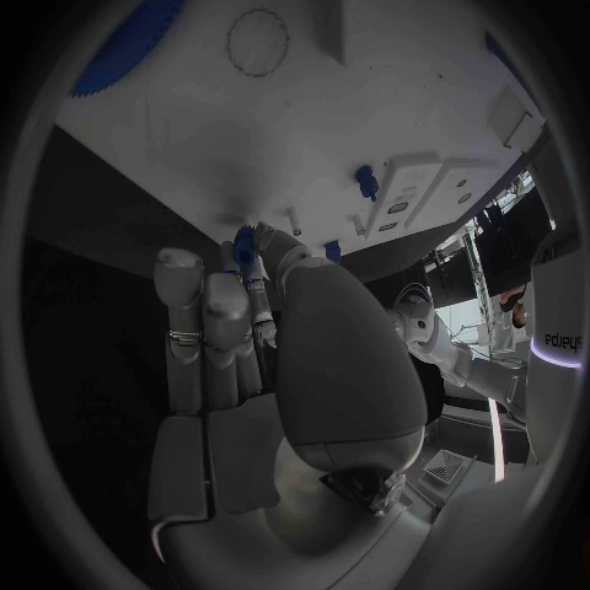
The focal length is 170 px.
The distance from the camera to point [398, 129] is 7.3 cm.
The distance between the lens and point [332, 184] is 11.6 cm.
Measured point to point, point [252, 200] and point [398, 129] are 10.9 cm apart.
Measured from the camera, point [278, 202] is 12.0 cm away.
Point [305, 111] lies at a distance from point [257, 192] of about 5.4 cm.
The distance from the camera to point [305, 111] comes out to 6.3 cm.
